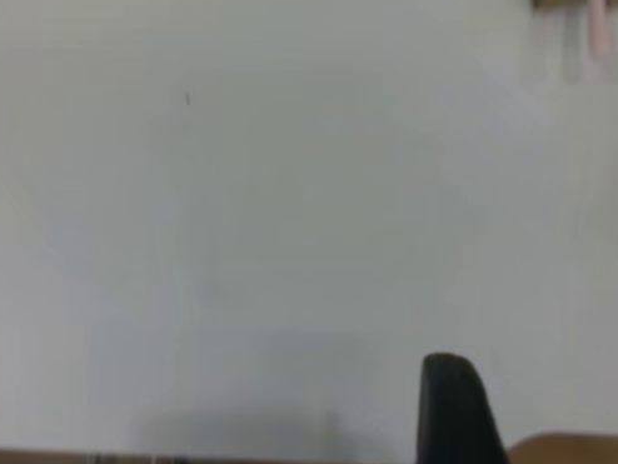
Please report the distance between the lens and the point at (220, 378). Give it in mm. Return JSON.
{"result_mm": 470}
Give me the depth of the spoon located at (597, 19). Give it in mm. Return JSON.
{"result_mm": 478}
Distance between the point at (130, 243) and the spoon located at (597, 19) please
Give it in mm. Return JSON.
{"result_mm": 324}
The point at (457, 33) — depth (mm)? Return JSON.
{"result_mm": 527}
Depth reading at the point at (486, 265) (mm)? Return JSON.
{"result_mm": 484}
I want to know how far the point at (130, 243) is from the camera. Give it in mm. Return JSON.
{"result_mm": 493}
